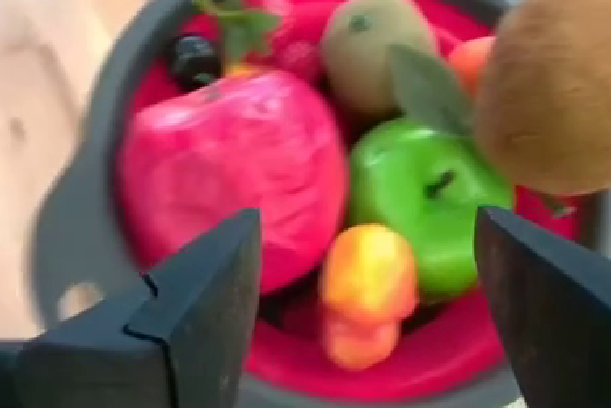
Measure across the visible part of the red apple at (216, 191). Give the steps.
Actual size ≈ 7.2 cm
Endpoints: (125, 210), (344, 166)
Size in the image = √((344 − 125)² + (210 − 166)²) = 223 px
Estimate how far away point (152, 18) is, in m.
0.206
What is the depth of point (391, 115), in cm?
22.1
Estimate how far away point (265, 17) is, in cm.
20.9
